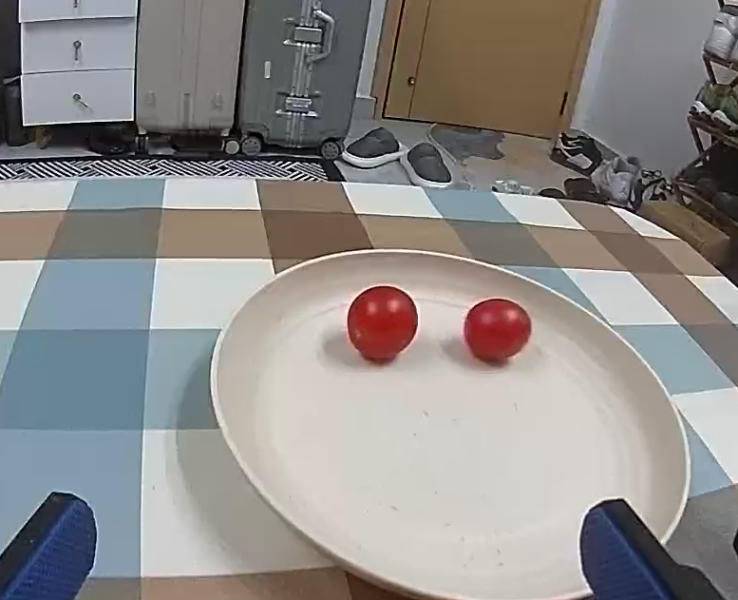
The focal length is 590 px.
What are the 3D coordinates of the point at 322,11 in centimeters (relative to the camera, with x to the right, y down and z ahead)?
(-12.9, -85.7, 158.5)

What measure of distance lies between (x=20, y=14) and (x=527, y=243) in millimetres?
1683

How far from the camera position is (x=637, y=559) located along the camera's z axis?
81 millimetres

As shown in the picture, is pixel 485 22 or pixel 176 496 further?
pixel 485 22

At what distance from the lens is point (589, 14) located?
2.45 metres

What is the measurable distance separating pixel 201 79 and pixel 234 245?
59.00 inches

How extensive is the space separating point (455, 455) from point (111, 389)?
0.489 ft

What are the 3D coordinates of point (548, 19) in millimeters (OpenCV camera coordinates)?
(844, -1307, 2411)

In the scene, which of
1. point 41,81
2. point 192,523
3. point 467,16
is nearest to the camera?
point 192,523

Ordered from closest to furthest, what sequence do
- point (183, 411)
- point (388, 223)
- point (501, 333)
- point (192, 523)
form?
point (192, 523)
point (183, 411)
point (501, 333)
point (388, 223)

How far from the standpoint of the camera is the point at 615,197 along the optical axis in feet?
6.74

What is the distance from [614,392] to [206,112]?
169.0 cm

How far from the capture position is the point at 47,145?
168.5 centimetres

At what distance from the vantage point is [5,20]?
146.2 cm

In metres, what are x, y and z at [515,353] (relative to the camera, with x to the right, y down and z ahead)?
(0.071, 0.025, 0.278)

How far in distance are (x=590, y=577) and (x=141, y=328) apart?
0.786ft

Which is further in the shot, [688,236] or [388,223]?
[688,236]

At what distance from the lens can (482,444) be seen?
0.23 m

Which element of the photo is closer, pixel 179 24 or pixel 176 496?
pixel 176 496

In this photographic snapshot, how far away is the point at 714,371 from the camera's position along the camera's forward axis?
1.063 feet

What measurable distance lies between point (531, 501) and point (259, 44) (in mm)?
1670

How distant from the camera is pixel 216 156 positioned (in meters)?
1.78

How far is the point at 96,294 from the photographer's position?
29.2cm
